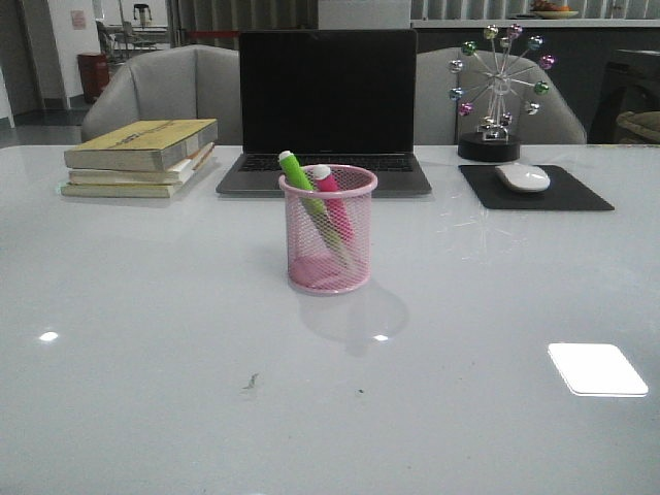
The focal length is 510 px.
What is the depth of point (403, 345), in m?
0.396
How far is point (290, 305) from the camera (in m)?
0.454
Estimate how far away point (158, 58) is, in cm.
124.1
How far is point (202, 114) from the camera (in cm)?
126.0
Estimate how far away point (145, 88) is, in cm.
121.9
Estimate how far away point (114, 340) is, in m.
0.406
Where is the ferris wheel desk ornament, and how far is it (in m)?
(498, 75), 0.855 m
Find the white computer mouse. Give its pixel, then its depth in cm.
(521, 177), 70.7 cm
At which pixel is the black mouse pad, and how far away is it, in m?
(496, 191), 0.722 m
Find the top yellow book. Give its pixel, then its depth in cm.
(145, 147), 70.3 cm
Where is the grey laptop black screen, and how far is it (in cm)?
(335, 96), 87.2 cm
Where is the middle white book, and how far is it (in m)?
(177, 172), 0.714 m
